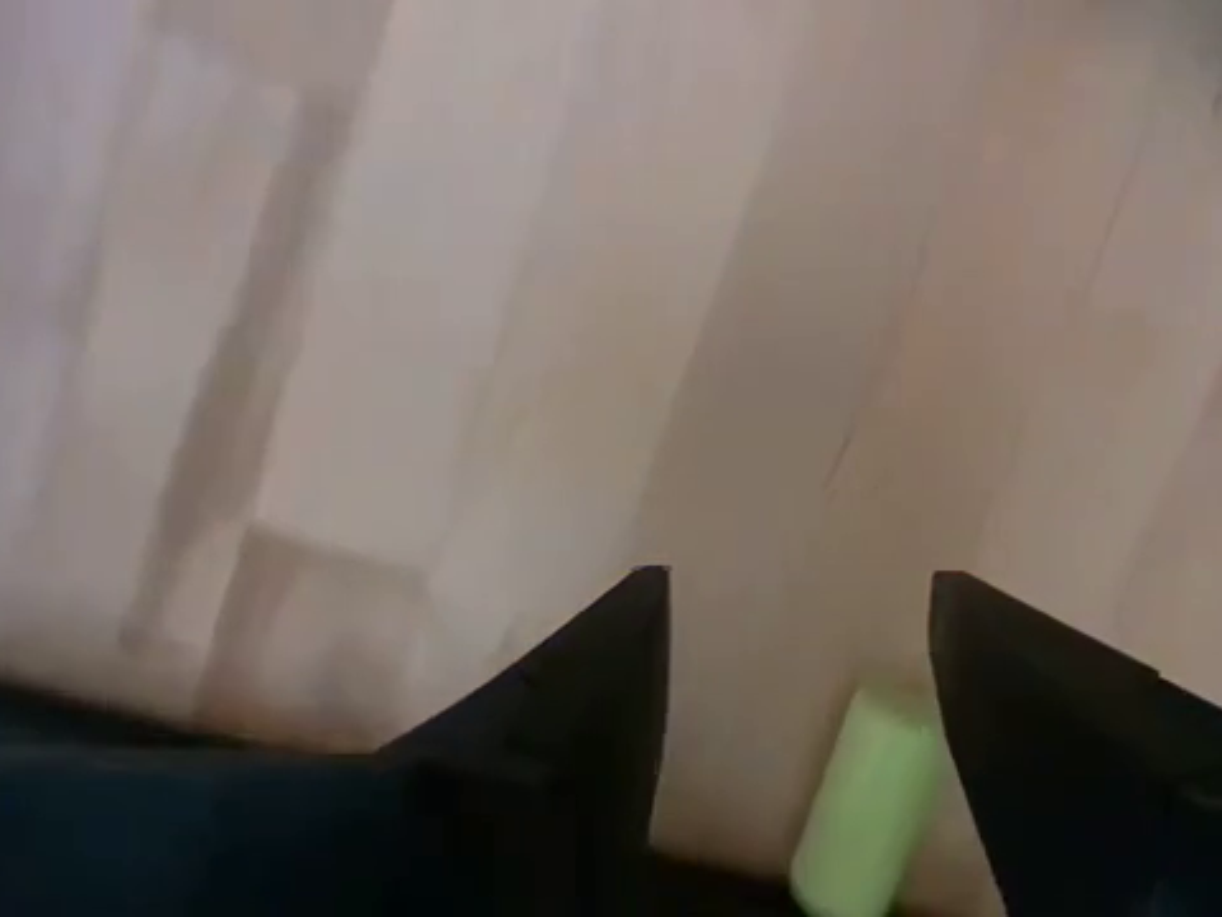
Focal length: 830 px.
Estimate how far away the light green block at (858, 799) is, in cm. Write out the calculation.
Actual size ≈ 3.1 cm
Endpoints: (818, 785), (925, 823)
Size in pixels = √((925 - 818)² + (823 - 785)²) = 114 px
Distance = focal length × actual size / size in pixels = 830 × 3.1 / 114 = 22.6 cm
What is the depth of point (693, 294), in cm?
21.3
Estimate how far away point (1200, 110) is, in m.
0.22
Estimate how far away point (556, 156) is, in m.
0.20
